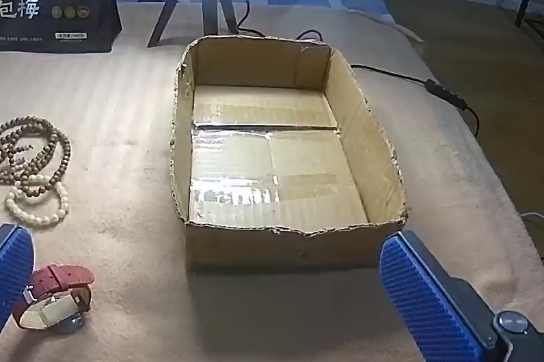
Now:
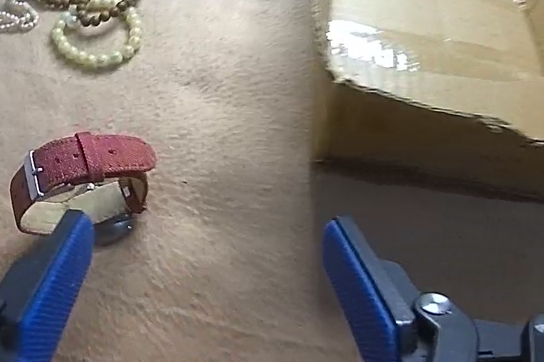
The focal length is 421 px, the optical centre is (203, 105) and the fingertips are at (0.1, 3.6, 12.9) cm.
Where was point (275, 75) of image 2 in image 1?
[158, 221]
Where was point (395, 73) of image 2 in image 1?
[236, 208]
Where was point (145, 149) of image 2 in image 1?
[87, 271]
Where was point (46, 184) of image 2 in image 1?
[37, 294]
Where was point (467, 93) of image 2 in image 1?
[288, 211]
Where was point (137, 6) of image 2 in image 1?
[62, 181]
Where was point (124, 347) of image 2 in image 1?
out of view
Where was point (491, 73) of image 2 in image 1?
[308, 192]
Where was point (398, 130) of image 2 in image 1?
[228, 246]
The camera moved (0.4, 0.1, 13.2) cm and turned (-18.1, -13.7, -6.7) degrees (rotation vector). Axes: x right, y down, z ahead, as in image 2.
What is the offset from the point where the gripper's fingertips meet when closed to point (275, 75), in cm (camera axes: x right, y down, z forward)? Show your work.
In image 1: (158, 221)
Lens distortion: too large to triangulate
Depth by eye ≈ 22.4 cm
Right of the camera = (x − centre x) × depth / focal length = (275 − 203) × 22.4 / 421 = 3.8 cm
Down from the camera = (y − centre y) × depth / focal length = (75 − 105) × 22.4 / 421 = -1.6 cm
From the fingertips = (right, down, depth) − fingertips = (3.8, -1.6, 22.4) − (0.1, 3.6, 12.9) = (3.7, -5.2, 9.5) cm
Would closing now pinch that exact spot? no
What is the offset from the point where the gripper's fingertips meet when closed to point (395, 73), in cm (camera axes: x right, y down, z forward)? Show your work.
In image 1: (236, 208)
Lens distortion: too large to triangulate
Depth by eye ≈ 21.1 cm
Right of the camera ≈ 10.4 cm
Down from the camera ≈ -1.8 cm
From the fingertips = (right, down, depth) − fingertips = (10.4, -1.8, 21.1) − (0.1, 3.6, 12.9) = (10.3, -5.4, 8.2) cm
Would closing now pinch that exact spot? no
